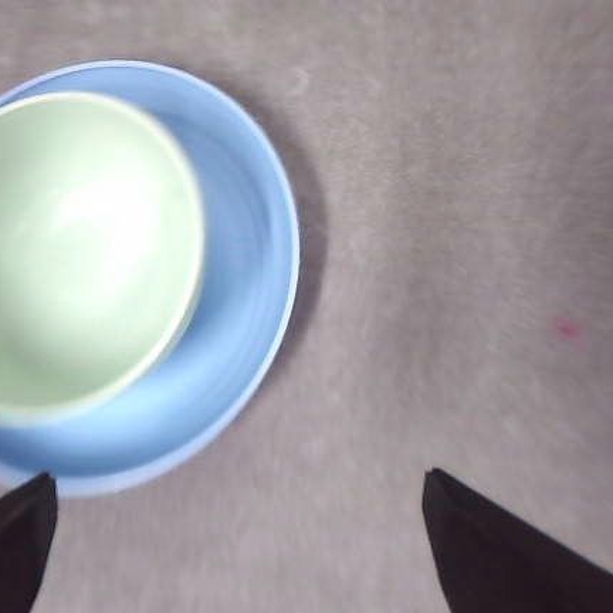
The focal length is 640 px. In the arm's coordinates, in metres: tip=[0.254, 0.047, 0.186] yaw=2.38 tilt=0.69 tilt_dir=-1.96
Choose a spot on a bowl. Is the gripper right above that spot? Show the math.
Bowl: at (44, 256)
Spot straight below the gripper: (346, 504)
Error right in the image ≈ -0.144 m
Error up in the image ≈ 0.119 m
Image right, in the arm's axes = (cos(yaw), sin(yaw)) = (cos(2.38), sin(2.38)) = (-0.724, 0.690)
Image up, in the arm's axes = (-sin(yaw), cos(yaw)) = (-0.690, -0.724)
Move = error right × image right + error up × image up = -0.144 × (-0.724, 0.690) + 0.119 × (-0.690, -0.724) = (0.022, -0.186) m
Target = tip + move = (0.254, 0.047) + (0.022, -0.186) = (0.276, -0.139) m
Length of the move = √(0.022² + (-0.186)²) = 0.187 m
Lined up (within 0.02 m)? 0.187 ≥ 0.02, so no
